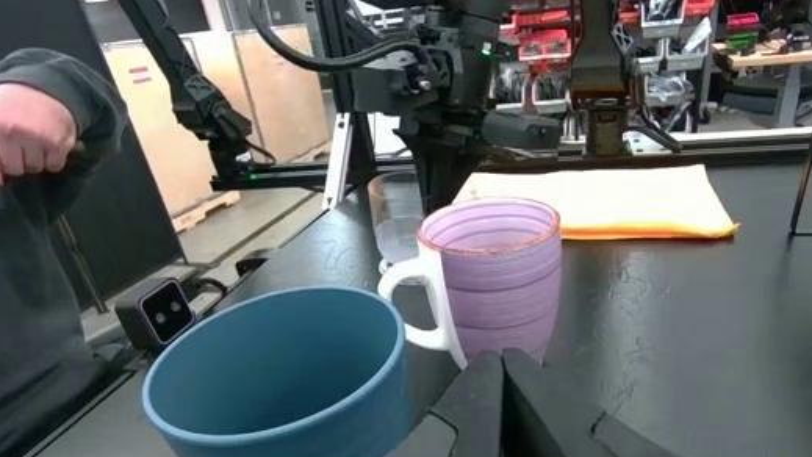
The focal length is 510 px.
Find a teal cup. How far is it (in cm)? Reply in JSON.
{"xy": [283, 382], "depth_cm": 21.2}
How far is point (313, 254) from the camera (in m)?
0.546
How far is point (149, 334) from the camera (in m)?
0.397
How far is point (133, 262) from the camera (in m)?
2.365
